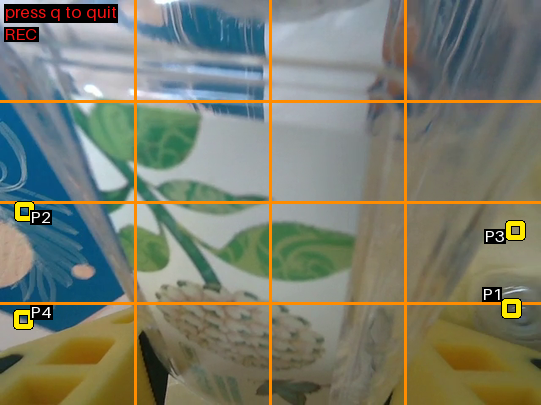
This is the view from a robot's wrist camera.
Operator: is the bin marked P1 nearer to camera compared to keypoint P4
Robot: yes
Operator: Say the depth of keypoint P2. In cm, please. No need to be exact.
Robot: 48 centimeters
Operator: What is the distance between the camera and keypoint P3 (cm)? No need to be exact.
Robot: 19 centimeters
